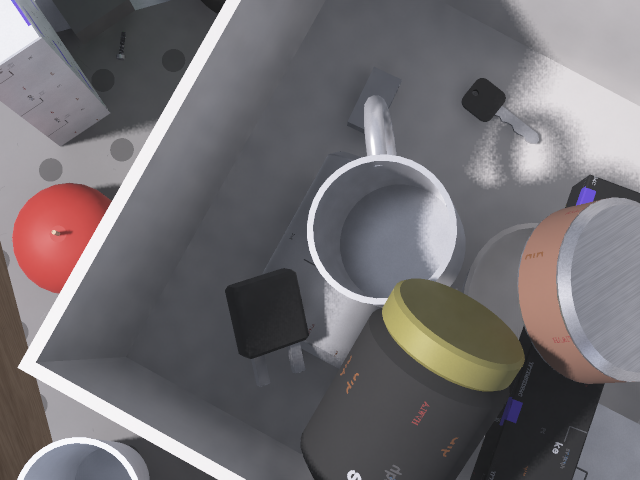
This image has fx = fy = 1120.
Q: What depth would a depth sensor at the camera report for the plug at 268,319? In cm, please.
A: Maybe 58.6 cm.
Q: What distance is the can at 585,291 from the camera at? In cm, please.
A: The depth is 49.4 cm.
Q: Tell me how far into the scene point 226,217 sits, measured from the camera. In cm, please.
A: 69.2 cm from the camera.
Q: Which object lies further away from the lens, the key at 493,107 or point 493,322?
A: The key at 493,107 is further.
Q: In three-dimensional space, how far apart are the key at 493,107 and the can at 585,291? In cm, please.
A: The distance is about 22.6 cm.
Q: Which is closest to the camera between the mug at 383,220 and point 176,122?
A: Point 176,122 is nearer the lens.
